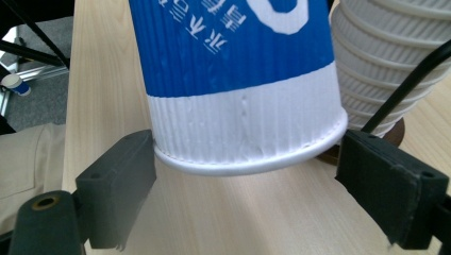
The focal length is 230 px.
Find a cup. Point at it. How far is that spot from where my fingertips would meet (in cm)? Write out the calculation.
Where the fingertips would meet: pixel (243, 140), depth ≈ 11.2 cm
Cup: pixel (248, 114), depth ≈ 7.1 cm
Forward = object depth - fingertip depth = 7.1 - 11.2 = -4.1 cm
Right of the fingertips ≈ -0.2 cm
Down from the fingertips ≈ -1.1 cm
Total distance = √(forward² + right² + down²) = √((-4.1)² + (-0.2)² + (-1.1)²) = 4.2 cm
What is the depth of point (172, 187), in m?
0.20
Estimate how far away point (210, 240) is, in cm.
18.0
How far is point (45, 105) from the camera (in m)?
0.98
